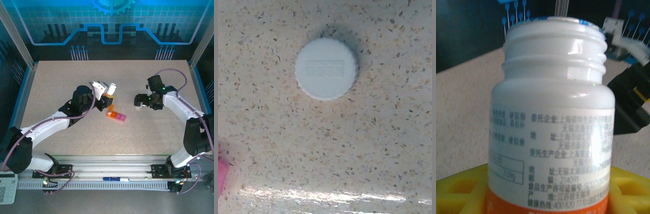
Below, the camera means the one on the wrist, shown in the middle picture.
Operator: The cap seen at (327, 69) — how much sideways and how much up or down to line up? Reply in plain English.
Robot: Just 0.001 m to the left and 0.005 m up.
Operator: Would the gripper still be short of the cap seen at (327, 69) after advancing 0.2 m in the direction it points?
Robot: No.
